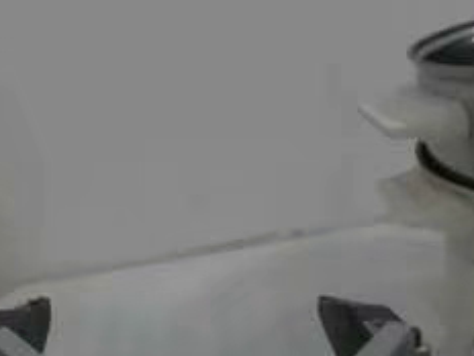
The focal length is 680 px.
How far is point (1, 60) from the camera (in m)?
0.748
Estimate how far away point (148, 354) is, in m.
0.589
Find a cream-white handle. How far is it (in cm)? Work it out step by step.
Location: (411, 115)
Edges: (362, 113), (466, 113)
Span in the image = 466 − 362 = 104 px
Actual span ≈ 6.5 cm
Depth = focal length × actual span / span in the image = 680 × 6.5 / 104 = 42.5 cm
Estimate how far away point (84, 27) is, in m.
0.731
